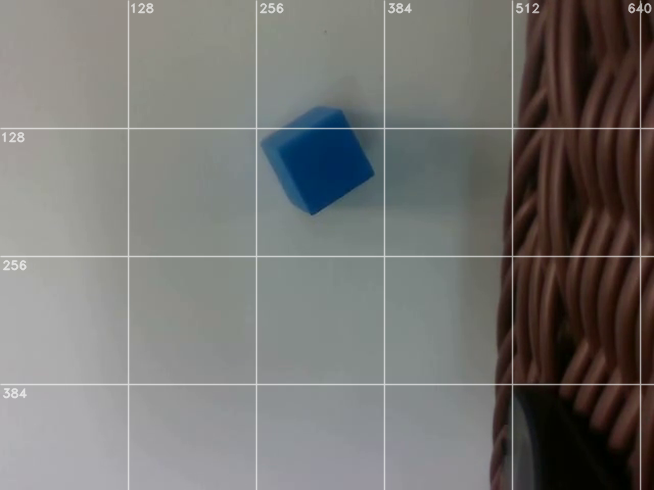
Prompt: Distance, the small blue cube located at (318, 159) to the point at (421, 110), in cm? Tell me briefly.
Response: Somewhere around 6.4 cm.

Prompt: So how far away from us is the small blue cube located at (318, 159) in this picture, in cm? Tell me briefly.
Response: Maybe 23.7 cm.

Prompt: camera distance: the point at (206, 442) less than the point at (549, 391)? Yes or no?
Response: No

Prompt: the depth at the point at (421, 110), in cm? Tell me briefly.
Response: 27.4 cm.

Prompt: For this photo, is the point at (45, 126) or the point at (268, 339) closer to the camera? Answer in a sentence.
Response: The point at (45, 126) is closer.

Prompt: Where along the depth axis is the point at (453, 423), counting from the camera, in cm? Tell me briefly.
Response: 31.4 cm from the camera.

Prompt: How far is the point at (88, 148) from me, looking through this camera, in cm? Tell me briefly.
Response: Somewhere near 23.6 cm.

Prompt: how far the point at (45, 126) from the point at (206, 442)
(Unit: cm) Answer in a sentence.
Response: I get 14.5 cm.

